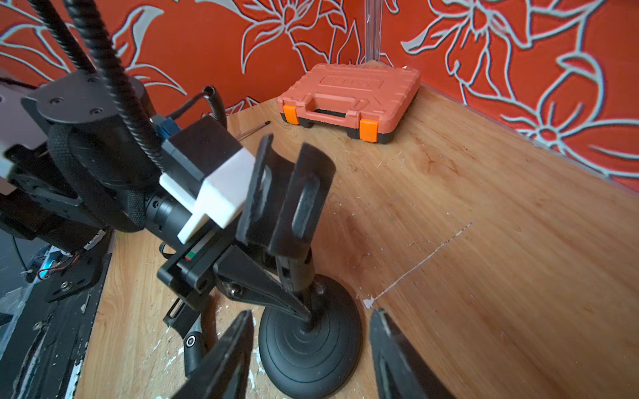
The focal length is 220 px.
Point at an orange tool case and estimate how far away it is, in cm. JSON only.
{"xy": [360, 98], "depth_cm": 44.3}
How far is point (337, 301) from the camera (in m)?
0.252
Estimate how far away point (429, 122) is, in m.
0.452
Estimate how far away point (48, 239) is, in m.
0.351
